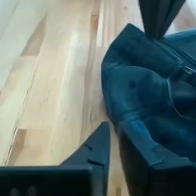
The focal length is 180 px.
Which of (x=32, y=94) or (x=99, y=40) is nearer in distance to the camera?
(x=32, y=94)

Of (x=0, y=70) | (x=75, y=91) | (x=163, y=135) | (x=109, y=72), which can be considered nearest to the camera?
(x=163, y=135)

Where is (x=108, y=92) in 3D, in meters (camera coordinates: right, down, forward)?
(0.012, -0.007, 0.214)

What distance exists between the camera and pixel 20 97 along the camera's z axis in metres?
0.252

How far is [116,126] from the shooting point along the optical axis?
208 millimetres

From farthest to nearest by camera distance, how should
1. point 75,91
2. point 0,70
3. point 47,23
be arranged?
1. point 47,23
2. point 0,70
3. point 75,91

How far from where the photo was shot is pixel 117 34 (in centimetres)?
30.4

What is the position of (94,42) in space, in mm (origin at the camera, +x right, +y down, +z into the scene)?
(-7, -94, 299)

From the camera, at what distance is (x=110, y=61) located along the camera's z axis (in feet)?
0.733

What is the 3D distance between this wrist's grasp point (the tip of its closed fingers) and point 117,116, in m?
0.095

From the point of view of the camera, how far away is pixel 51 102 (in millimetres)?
243

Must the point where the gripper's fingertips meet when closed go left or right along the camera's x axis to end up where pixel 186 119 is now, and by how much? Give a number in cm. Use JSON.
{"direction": "right", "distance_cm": 8.8}

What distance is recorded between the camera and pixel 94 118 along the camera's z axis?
22.6 centimetres

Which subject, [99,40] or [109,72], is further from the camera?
[99,40]

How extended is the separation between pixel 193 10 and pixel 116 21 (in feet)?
0.470

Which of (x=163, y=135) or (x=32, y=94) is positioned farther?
(x=32, y=94)

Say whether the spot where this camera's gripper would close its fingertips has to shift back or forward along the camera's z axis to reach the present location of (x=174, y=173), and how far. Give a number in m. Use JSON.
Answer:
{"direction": "back", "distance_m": 0.065}

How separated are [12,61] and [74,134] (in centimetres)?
17.2

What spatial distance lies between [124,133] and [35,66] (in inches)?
9.19

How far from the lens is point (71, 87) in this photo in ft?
0.831

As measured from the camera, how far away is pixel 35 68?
27.9 cm

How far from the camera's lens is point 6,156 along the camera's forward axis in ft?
0.688

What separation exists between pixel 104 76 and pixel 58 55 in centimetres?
11.0

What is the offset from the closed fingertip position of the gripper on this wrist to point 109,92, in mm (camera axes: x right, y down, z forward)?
(2, -26, 104)

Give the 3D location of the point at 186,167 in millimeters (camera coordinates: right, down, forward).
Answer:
(20, 16, 39)

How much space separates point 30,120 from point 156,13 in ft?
0.628

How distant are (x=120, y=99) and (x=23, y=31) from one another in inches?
9.52
